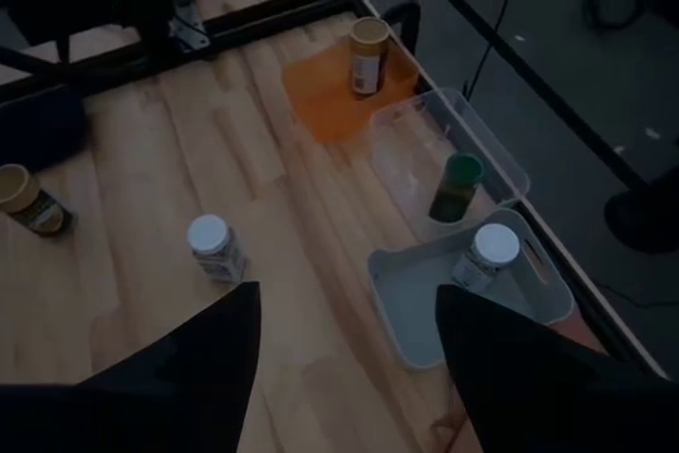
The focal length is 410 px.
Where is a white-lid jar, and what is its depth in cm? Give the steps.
Position in the image: (493, 252)
Edges: (471, 247), (503, 269)
Size in pixels = √((503 − 471)² + (269 − 247)²) = 39 px
Real size ≈ 4.0 cm
Distance = focal length × real size ÷ size in pixels = 410 × 4.0 ÷ 39 = 42.1 cm
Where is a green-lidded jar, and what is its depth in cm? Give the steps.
Position in the image: (462, 175)
Edges: (440, 182), (473, 194)
Size in pixels = √((473 − 440)² + (194 − 182)²) = 35 px
Real size ≈ 4.1 cm
Distance = focal length × real size ÷ size in pixels = 410 × 4.1 ÷ 35 = 48.0 cm
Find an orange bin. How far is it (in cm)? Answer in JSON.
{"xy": [333, 112], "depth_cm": 66.7}
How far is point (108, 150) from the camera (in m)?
0.658
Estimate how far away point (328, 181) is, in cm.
61.0
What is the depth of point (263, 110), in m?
0.683
